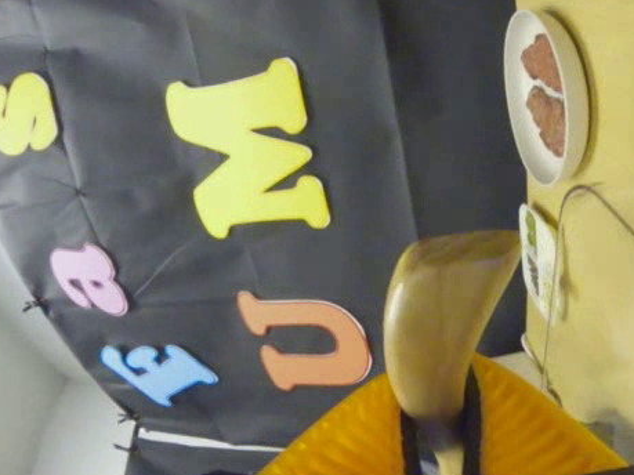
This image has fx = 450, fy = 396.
What's the depth of the point at [484, 95] in this frame?

671 millimeters

Distance of the point at [156, 303] from the lens?

1060 millimeters

Which is the closer of the two, the point at [247, 205] or the point at [321, 448]?

The point at [321, 448]

Range to the point at [187, 416]?

1179 millimeters

How far is the point at [460, 370] from me, looking through this camera?

103 millimeters

How far is the point at [300, 137] from the point at [460, 370]?

751 millimeters

